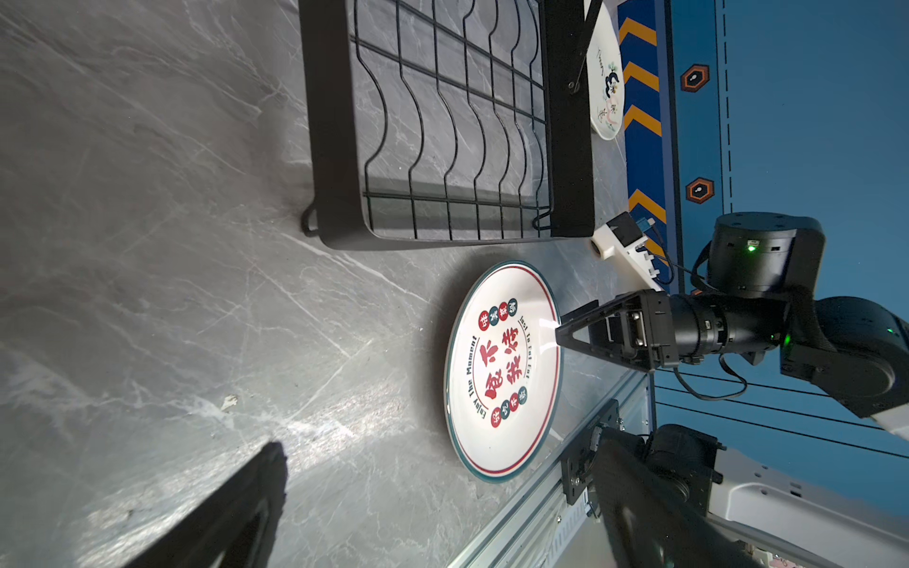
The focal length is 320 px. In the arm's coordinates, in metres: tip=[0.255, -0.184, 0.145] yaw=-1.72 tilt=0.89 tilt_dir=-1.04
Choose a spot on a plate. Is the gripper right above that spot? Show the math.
Plate: at (503, 365)
Going straight down, the gripper lands at: (284, 378)
Error right in the image ≈ 0.215 m
Error up in the image ≈ -0.024 m (measured in the arm's xy plane; from this camera angle, the point appears above the landing spot)
Image right, in the arm's axes = (cos(yaw), sin(yaw)) = (cos(-1.72), sin(-1.72)) = (-0.149, -0.989)
Image up, in the arm's axes = (-sin(yaw), cos(yaw)) = (0.989, -0.149)
Move = error right * image right + error up * image up = 0.215 * (-0.149, -0.989) + (-0.024) * (0.989, -0.149) = (-0.056, -0.209) m
Target = tip + move = (0.255, -0.184) + (-0.056, -0.209) = (0.199, -0.393) m
Length of the move = sqrt((-0.056)^2 + (-0.209)^2) = 0.216 m
Lined up (within 0.02 m)? 0.216 >= 0.02, so no
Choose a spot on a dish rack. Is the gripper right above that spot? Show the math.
Dish rack: at (446, 87)
Going straight down, the gripper lands at: (284, 378)
Error right in the image ≈ 0.127 m
Error up in the image ≈ 0.217 m
Image right, in the arm's axes = (cos(yaw), sin(yaw)) = (cos(-1.72), sin(-1.72)) = (-0.149, -0.989)
Image up, in the arm's axes = (-sin(yaw), cos(yaw)) = (0.989, -0.149)
Move = error right * image right + error up * image up = 0.127 * (-0.149, -0.989) + 0.217 * (0.989, -0.149) = (0.196, -0.158) m
Target = tip + move = (0.255, -0.184) + (0.196, -0.158) = (0.451, -0.342) m
Length of the move = sqrt(0.196^2 + (-0.158)^2) = 0.252 m
Lined up (within 0.02 m)? 0.252 >= 0.02, so no
